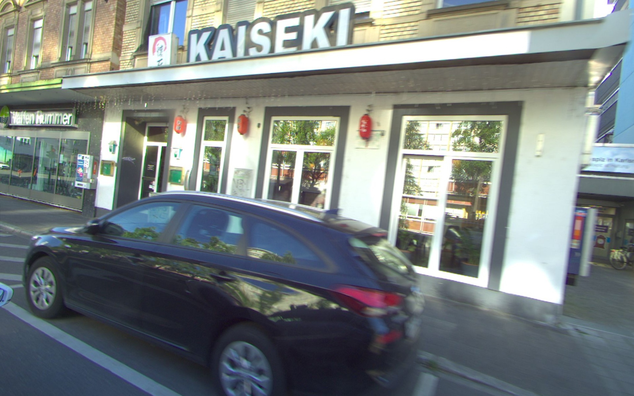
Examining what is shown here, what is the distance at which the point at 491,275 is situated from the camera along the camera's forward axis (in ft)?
17.8

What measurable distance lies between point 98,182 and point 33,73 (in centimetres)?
648

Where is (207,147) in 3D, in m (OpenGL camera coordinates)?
(-2.90, 1.51, -8.50)

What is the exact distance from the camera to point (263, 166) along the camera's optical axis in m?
7.56

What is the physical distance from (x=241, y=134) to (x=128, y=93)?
3.85 metres

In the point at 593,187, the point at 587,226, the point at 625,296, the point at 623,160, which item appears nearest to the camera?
the point at 587,226

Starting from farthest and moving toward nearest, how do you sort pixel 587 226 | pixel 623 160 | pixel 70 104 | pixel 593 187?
pixel 593 187, pixel 70 104, pixel 623 160, pixel 587 226

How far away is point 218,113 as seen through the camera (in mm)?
8275

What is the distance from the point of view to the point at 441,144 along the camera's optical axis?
32.4ft

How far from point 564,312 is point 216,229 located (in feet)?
21.0

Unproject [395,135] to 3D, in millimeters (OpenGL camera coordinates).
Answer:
(1482, 1324, -6257)

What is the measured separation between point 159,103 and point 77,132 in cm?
408

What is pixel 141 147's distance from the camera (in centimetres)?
1056

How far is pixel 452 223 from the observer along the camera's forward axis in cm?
1053

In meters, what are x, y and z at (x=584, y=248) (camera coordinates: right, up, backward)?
(4.11, -0.62, -5.02)

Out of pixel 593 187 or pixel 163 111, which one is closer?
pixel 163 111

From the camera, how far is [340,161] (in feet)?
21.9

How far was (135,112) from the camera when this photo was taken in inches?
385

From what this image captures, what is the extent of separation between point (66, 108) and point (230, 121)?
754 centimetres

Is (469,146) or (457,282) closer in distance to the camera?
(457,282)

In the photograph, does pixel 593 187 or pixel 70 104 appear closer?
pixel 70 104

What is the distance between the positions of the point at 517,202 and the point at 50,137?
48.4 feet

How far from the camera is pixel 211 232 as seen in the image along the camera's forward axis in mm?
2625
